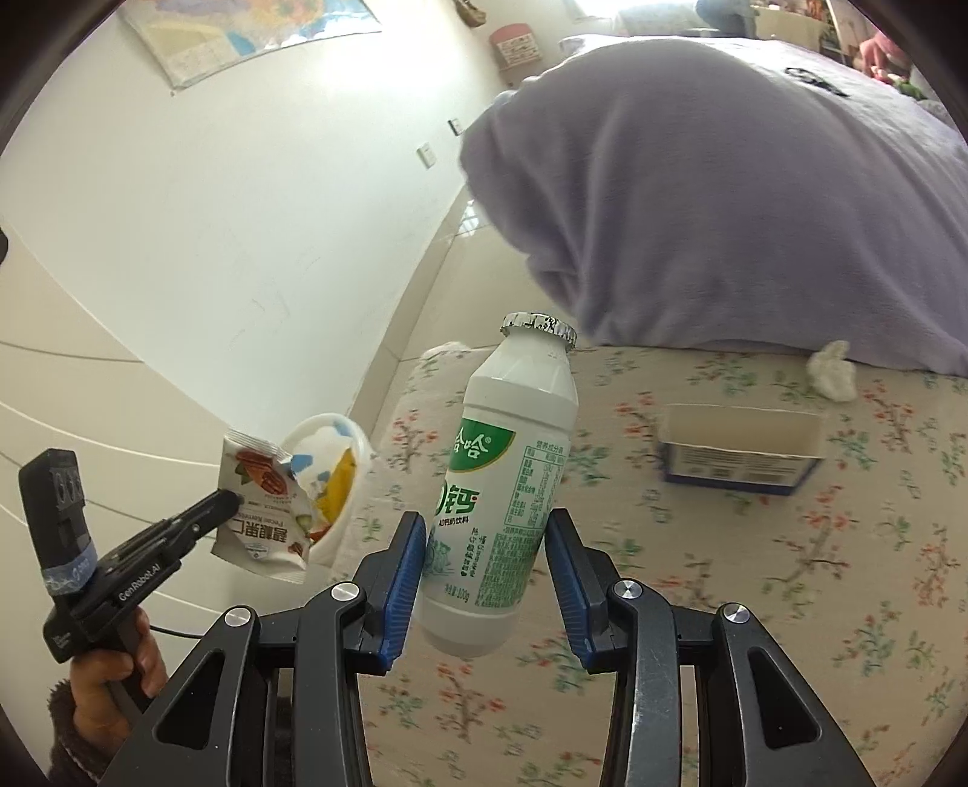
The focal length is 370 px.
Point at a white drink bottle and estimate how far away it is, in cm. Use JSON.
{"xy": [512, 444], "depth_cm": 9.9}
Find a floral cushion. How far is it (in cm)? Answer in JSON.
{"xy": [478, 727], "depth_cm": 18.3}
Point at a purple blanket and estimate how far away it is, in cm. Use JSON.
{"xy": [690, 195], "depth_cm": 17.3}
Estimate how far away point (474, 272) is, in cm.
103.1
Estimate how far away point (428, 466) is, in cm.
30.5
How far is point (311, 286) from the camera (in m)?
0.705
